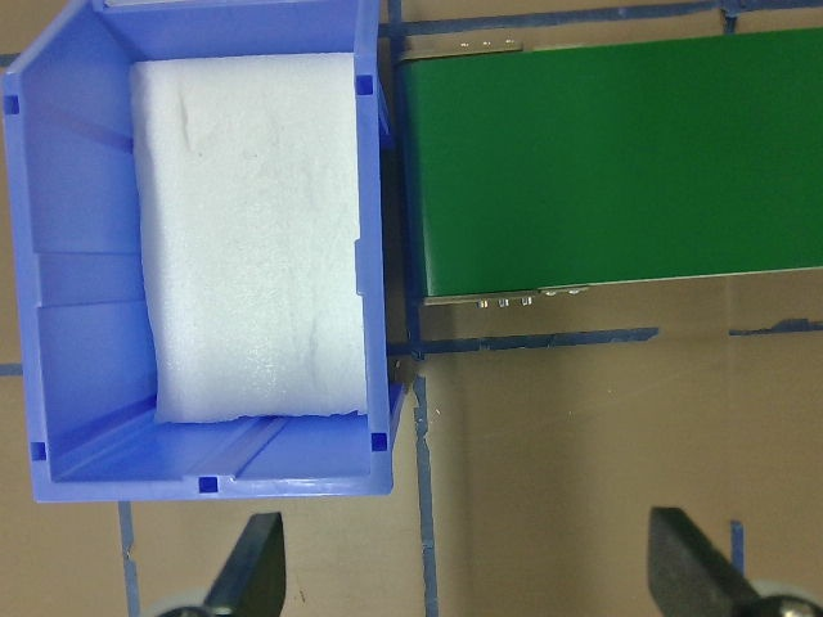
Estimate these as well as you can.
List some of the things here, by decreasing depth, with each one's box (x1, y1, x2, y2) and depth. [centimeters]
white foam sheet: [131, 54, 366, 422], 43.7 cm
green conveyor belt: [402, 30, 823, 297], 39.5 cm
blue plastic bin: [3, 0, 402, 501], 38.8 cm

